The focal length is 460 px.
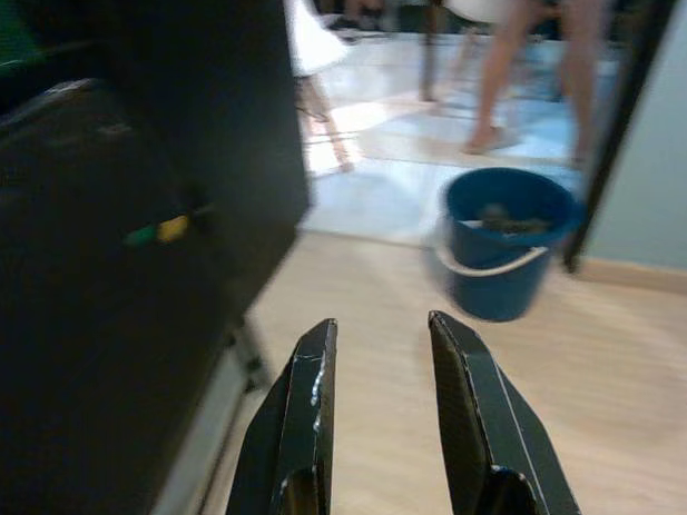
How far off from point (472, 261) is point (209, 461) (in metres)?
0.631

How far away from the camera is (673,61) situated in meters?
0.821

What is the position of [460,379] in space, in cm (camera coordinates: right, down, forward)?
(2.1, 2.2, 8.3)

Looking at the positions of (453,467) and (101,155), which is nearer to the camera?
(453,467)

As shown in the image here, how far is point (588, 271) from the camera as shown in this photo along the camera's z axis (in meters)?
1.113

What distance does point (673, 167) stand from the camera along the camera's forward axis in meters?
0.909

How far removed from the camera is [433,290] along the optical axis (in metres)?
1.126

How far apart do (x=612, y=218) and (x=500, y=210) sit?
0.899ft

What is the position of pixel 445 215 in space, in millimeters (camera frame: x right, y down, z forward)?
(215, -89, 955)

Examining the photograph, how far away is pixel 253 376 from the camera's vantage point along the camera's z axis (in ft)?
2.752

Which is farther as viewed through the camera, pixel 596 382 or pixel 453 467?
pixel 596 382

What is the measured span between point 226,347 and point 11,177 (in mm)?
399

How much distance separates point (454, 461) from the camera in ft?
0.267

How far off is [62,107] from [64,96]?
23 millimetres

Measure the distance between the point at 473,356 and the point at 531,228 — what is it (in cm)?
99.4

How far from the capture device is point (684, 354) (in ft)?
3.089

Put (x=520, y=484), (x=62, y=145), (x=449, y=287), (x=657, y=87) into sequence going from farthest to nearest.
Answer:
1. (x=449, y=287)
2. (x=657, y=87)
3. (x=62, y=145)
4. (x=520, y=484)

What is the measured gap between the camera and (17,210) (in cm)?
37.7

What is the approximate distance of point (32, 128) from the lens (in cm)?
39.7

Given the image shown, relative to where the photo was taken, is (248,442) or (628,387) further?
(628,387)

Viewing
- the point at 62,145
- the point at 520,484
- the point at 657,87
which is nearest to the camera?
the point at 520,484

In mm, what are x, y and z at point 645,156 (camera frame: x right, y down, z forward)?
(617, -207, 916)
